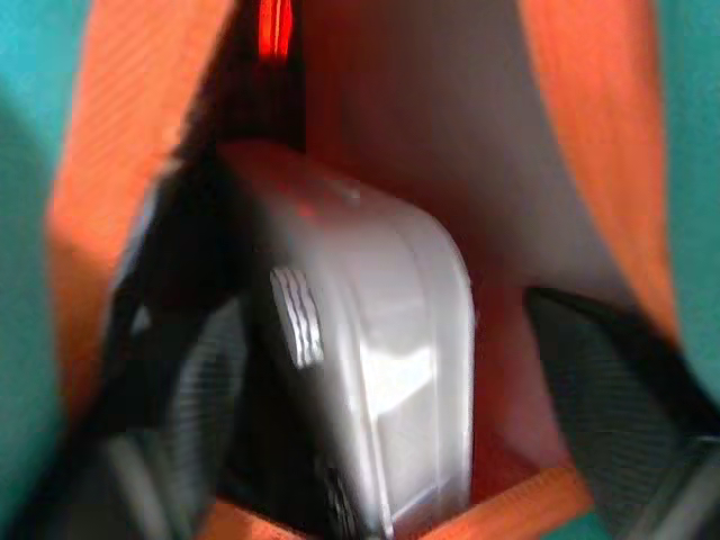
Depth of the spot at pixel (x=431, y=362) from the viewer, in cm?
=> 7.9 cm
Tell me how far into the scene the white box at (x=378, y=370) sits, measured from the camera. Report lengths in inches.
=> 2.9 in
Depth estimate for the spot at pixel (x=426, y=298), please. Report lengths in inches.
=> 3.0 in
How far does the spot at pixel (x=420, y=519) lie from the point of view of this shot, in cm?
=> 8.7 cm
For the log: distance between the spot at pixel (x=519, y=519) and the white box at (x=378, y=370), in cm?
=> 4.6 cm
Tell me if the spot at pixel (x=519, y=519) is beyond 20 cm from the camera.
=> No
